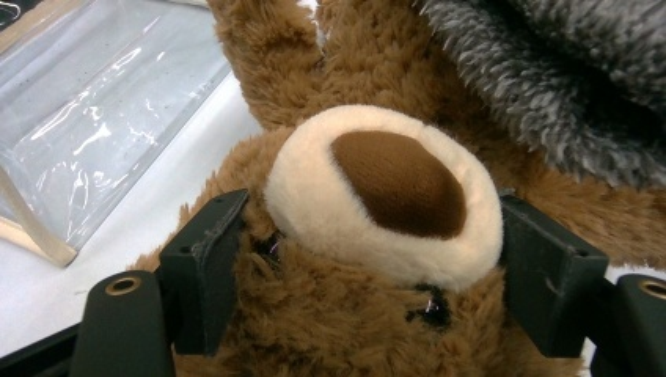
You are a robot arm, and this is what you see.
Pulling the bag at (x=102, y=110) toward the side edge of the photo it's farthest from: right or left?
(1) left (2) right
Answer: (2)
If the robot shifts sideways to the camera's left, does it go toward or away from the bag at (x=102, y=110)?
(1) away from (2) toward
Answer: (2)
